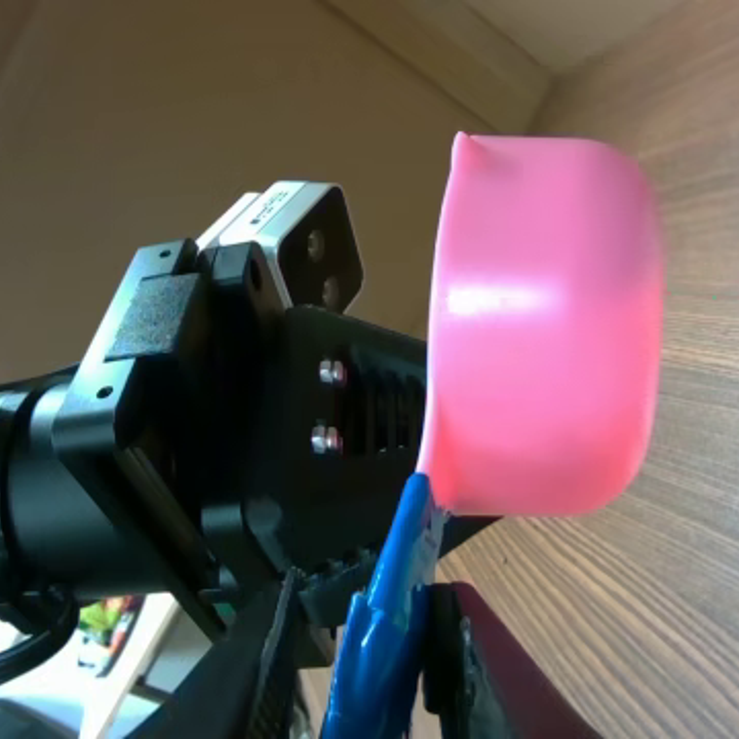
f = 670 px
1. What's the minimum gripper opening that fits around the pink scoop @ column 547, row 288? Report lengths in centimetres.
I'd say 4 centimetres.
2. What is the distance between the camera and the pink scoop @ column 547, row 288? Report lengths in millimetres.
Its depth is about 102 millimetres.
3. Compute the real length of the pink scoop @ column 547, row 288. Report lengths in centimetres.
7 centimetres, roughly.
